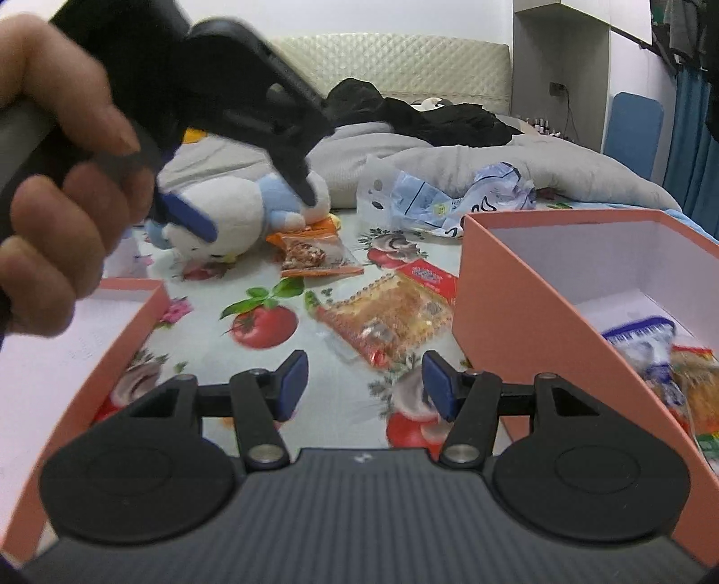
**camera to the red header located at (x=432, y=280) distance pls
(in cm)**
Around 37.9cm

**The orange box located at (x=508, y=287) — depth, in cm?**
Around 20.0cm

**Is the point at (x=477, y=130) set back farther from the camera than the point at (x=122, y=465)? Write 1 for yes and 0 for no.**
1

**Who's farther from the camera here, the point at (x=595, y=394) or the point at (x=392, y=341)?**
The point at (x=392, y=341)

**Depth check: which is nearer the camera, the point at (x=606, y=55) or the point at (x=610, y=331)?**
The point at (x=610, y=331)

